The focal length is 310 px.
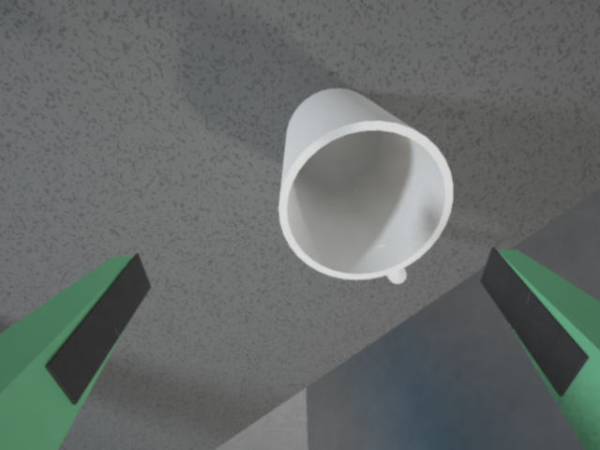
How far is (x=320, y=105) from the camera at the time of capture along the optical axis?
158mm

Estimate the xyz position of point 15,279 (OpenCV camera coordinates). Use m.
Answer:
(-0.233, 0.045, 0.270)

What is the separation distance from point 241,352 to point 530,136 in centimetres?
31.1

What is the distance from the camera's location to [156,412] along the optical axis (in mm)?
364

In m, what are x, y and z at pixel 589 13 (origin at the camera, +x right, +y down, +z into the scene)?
(0.174, -0.127, 0.179)

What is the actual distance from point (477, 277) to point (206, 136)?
0.67 meters

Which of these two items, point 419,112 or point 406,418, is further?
point 406,418

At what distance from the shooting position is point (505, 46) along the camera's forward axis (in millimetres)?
188

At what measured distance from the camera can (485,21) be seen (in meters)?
0.18

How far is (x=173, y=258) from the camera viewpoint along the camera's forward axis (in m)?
0.26

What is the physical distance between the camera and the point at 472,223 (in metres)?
0.25

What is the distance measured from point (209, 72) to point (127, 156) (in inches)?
3.21

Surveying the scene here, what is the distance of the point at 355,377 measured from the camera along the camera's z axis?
761 millimetres

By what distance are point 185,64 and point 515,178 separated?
0.801 ft

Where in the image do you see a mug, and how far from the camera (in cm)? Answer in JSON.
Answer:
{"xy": [360, 188], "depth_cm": 21.1}

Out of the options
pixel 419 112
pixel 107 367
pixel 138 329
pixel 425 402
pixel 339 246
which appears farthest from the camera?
pixel 425 402

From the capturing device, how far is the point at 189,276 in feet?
0.89
